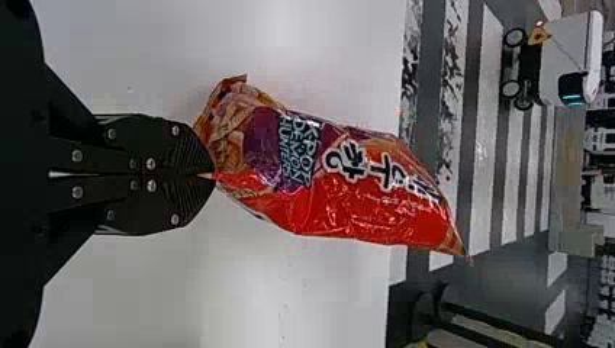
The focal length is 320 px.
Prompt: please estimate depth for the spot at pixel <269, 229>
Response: 0.34 meters

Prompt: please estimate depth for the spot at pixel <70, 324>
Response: 0.22 meters

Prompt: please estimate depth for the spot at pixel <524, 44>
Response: 3.05 meters

